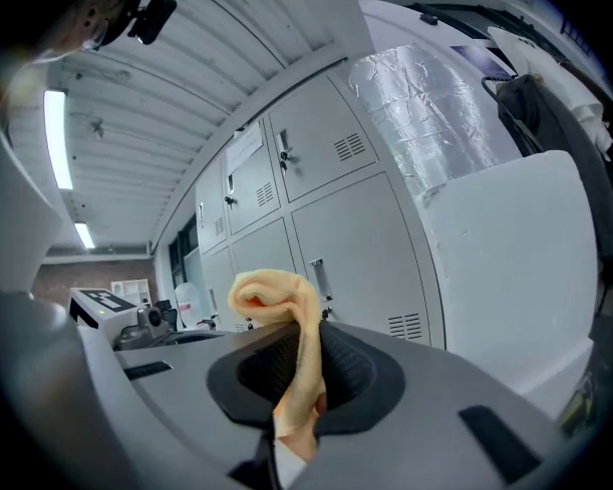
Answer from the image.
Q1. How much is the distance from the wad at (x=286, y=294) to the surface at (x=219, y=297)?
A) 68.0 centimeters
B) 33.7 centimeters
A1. A) 68.0 centimeters

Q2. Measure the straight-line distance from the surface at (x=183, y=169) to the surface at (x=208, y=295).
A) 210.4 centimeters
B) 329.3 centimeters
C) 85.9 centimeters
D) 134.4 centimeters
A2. A) 210.4 centimeters

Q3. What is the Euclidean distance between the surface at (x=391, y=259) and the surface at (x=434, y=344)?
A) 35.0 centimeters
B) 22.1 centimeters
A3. B) 22.1 centimeters

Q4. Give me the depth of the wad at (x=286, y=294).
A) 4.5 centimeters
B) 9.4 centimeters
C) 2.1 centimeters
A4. B) 9.4 centimeters

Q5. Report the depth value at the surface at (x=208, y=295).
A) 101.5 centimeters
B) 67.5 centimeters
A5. B) 67.5 centimeters

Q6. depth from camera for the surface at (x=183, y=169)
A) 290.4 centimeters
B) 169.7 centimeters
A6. B) 169.7 centimeters

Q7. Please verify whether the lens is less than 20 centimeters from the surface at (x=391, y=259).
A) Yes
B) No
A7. B) No

